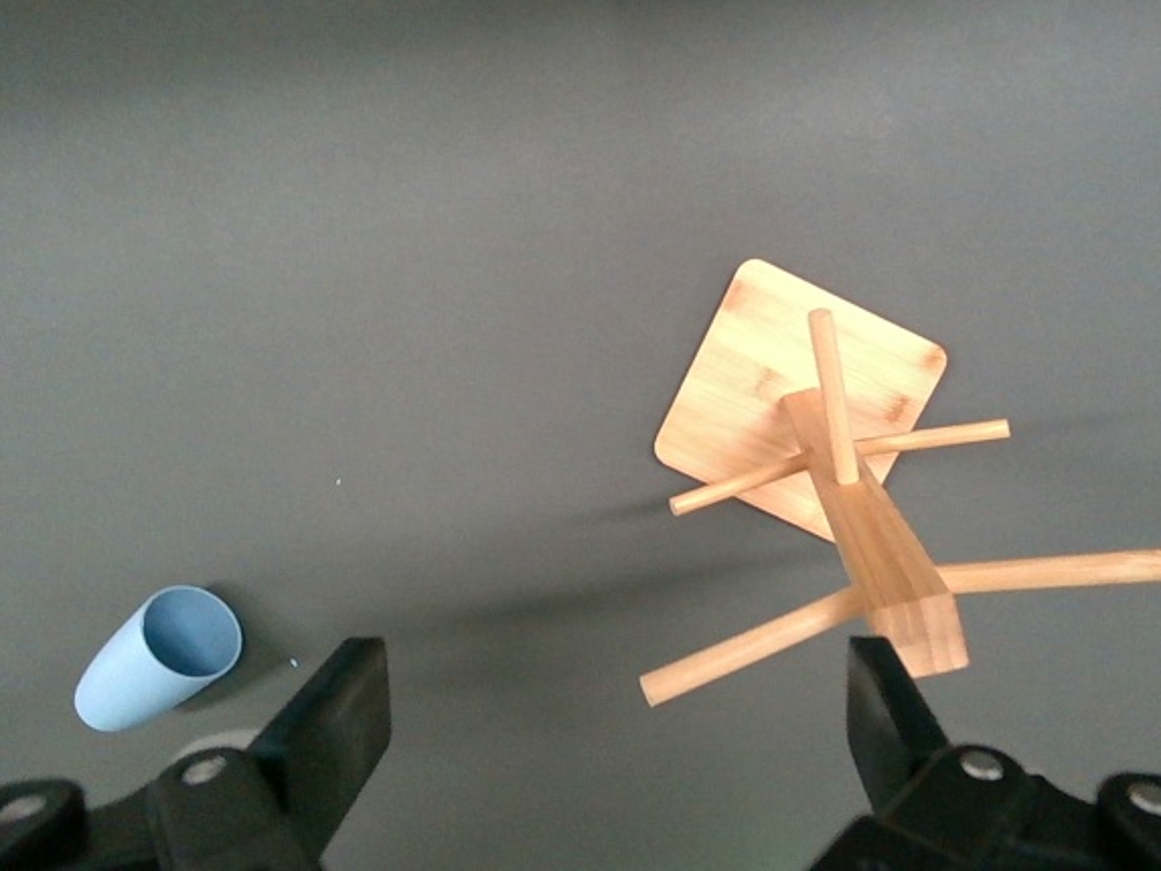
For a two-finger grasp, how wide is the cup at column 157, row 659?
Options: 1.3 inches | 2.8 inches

2.8 inches

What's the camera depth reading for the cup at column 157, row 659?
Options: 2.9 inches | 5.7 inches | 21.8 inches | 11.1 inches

21.8 inches

